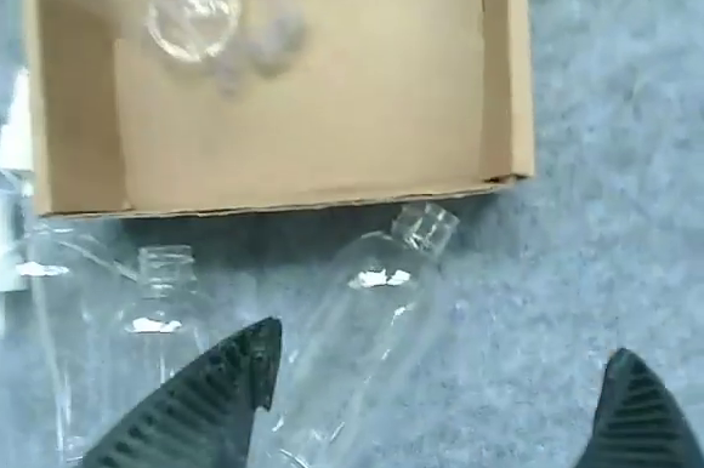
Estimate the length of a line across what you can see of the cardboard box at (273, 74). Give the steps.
Actual size ≈ 15.2 cm
Opposite edges: (31, 89), (529, 60)
Apparent size = √((529 - 31)² + (89 - 60)²) = 499 px
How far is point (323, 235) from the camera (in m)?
0.200
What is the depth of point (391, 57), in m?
0.193
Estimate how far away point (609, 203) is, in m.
0.180
